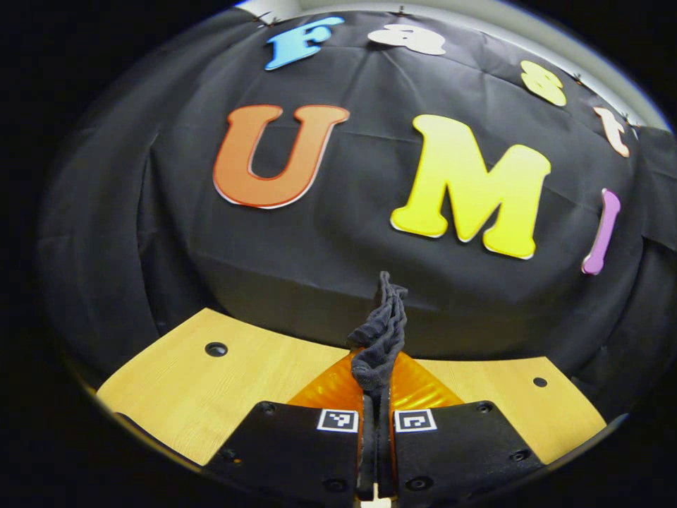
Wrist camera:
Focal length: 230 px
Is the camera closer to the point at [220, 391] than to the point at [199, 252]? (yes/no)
yes

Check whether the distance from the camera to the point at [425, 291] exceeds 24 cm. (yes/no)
yes

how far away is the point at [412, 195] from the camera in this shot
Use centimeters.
about 40.3 cm

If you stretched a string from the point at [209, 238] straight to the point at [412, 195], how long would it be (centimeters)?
about 48.4 cm

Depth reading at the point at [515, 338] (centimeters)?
about 46.1 cm

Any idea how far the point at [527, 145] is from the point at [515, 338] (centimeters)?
about 60.7 cm

